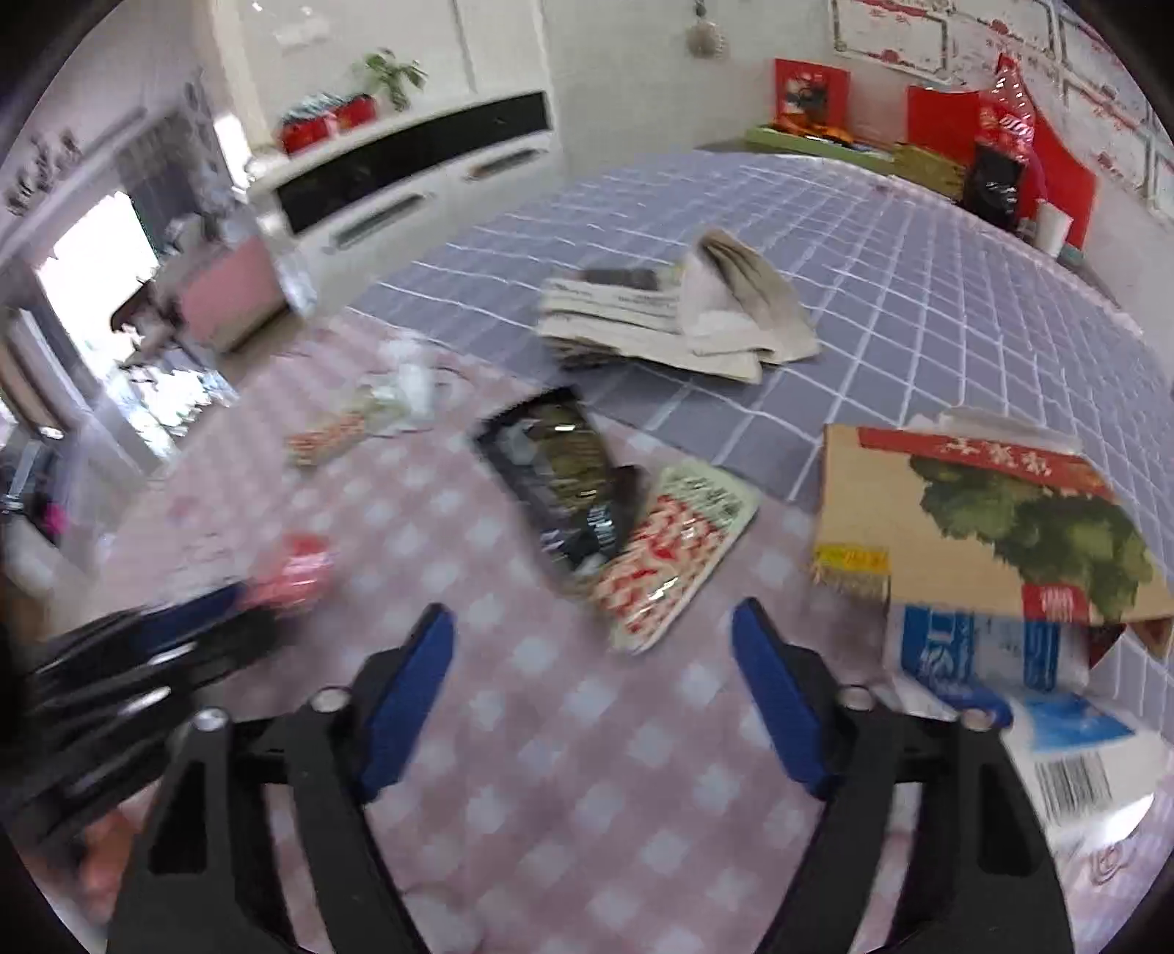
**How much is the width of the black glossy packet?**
approx. 1.6 inches

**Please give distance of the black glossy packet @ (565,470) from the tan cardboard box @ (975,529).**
approx. 5.8 inches

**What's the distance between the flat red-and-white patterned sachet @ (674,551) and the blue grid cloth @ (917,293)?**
approx. 11.9 inches

